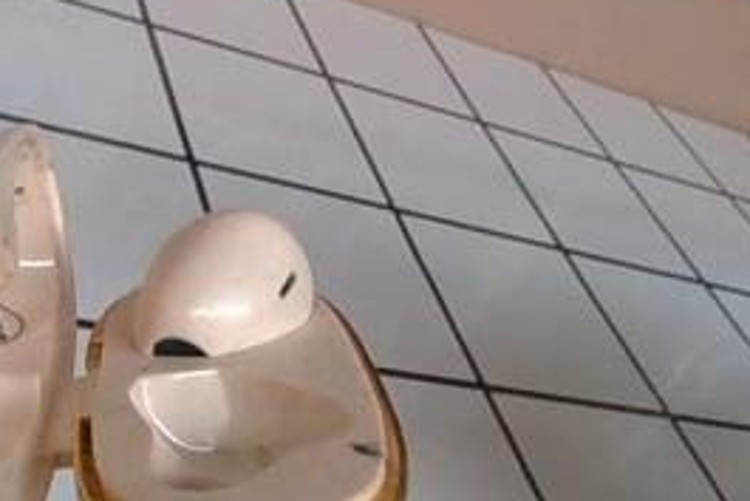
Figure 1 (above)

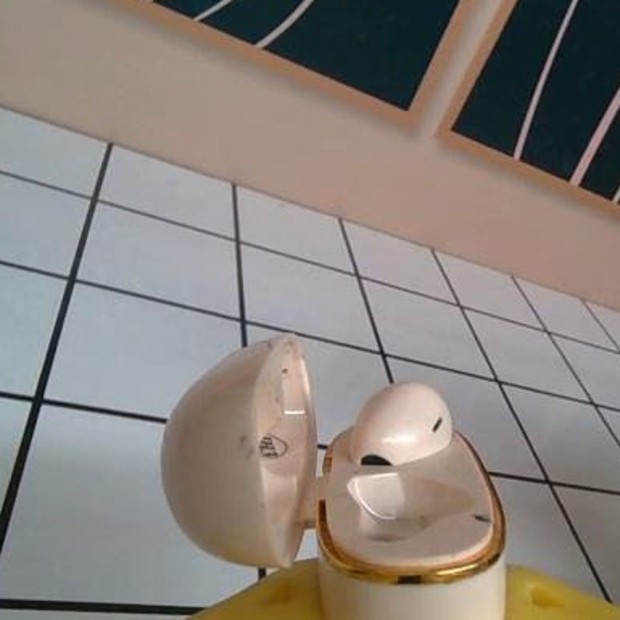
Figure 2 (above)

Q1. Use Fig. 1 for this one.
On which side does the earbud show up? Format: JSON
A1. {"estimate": "left"}

